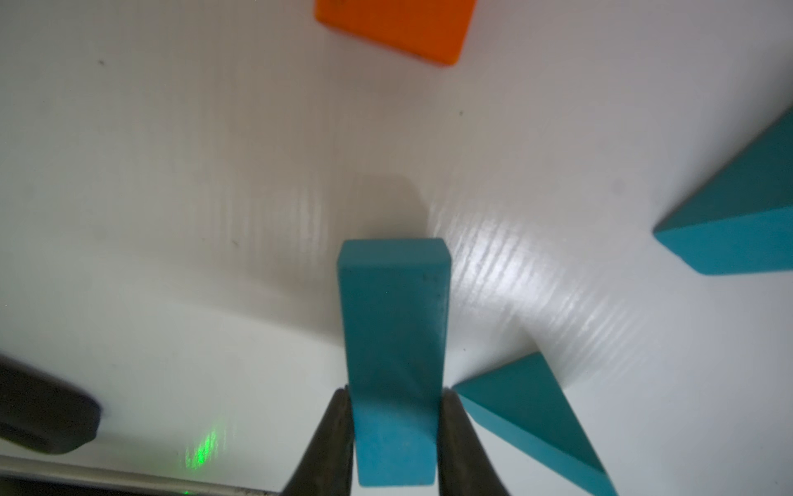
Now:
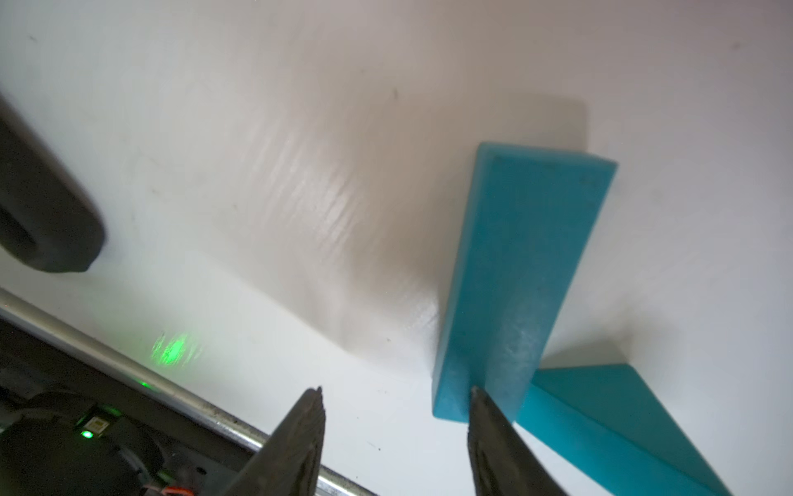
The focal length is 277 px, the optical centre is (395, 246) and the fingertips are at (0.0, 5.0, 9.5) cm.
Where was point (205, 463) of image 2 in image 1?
out of view
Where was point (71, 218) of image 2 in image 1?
[64, 409]
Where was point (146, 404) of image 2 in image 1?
out of view
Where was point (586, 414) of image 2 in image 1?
[500, 417]
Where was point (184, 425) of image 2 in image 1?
out of view
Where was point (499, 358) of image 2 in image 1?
[407, 399]
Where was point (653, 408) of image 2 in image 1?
[554, 396]
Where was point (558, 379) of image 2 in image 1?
[479, 387]
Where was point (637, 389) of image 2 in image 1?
[543, 378]
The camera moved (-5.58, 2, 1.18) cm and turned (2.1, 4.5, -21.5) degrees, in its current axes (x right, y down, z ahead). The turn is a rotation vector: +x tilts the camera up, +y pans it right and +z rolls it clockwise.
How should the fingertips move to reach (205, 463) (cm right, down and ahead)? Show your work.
Same point in image 1: out of view, so can't triangulate
Depth ≈ 13.9 cm
Right of the camera ≈ -9.6 cm
Down from the camera ≈ 10.2 cm
Offset = (right, down, depth) - fingertips = (-9.6, 10.2, 13.9) - (0.0, 5.0, 9.5) = (-9.6, 5.2, 4.4) cm
Between the fingers? no
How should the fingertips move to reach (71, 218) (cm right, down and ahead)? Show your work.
Same point in image 1: (64, 409)
Lens distortion: small
With the camera's turn undone = (64, 409) rotated by (-2.1, -4.5, 21.5) degrees = (-46, 287)
Parallax in x = -46 - 71 = -117 px
Pixels from centre = -46 - 395 = -441 px
Depth = (focal length * move right - pixels from centre * move ahead) / parallax = (277 * (-5.58) - (-441) * 1.18) / (-117) = (-1545.66 - (-520.38)) / (-117) = -1025.28 / (-117) = 8.8 cm
Right of the camera = (x - centre x) * depth / focal length = (71 - 395) * 8.8 / 277 = -10.3 cm
Down from the camera = (y - centre y) * depth / focal length = (218 - 246) * 8.8 / 277 = -0.9 cm
Offset = (right, down, depth) - fingertips = (-10.3, -0.9, 8.8) - (0.0, 5.0, 9.5) = (-10.3, -5.9, -0.7) cm
Between the fingers? no
